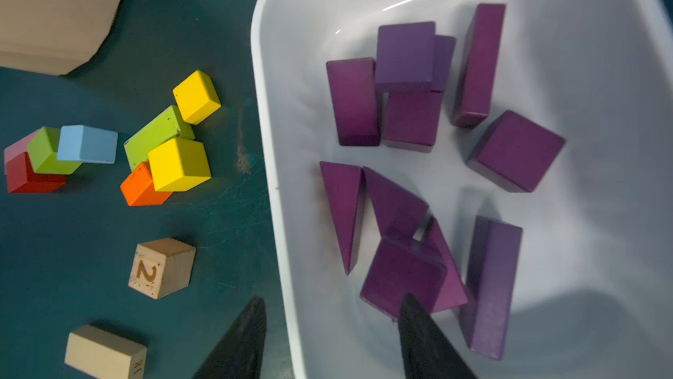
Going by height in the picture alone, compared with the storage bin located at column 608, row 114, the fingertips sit lower.
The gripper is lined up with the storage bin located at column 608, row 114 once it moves 5 inches right and 2 inches up.
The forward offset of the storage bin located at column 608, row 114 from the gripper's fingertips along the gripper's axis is 2 inches.
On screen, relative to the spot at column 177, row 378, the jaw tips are higher.
